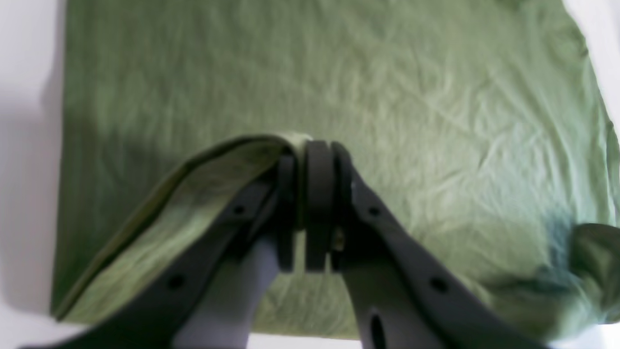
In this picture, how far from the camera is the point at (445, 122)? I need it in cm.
Looks like 28.7 cm.
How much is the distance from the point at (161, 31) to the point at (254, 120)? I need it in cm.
I'd say 7.5 cm.
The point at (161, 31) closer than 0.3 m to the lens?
yes
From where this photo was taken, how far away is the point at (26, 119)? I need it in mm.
Roughly 147 mm from the viewpoint.
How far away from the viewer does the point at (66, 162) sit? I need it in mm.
Maybe 151 mm.
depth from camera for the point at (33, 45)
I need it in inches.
6.0 in.
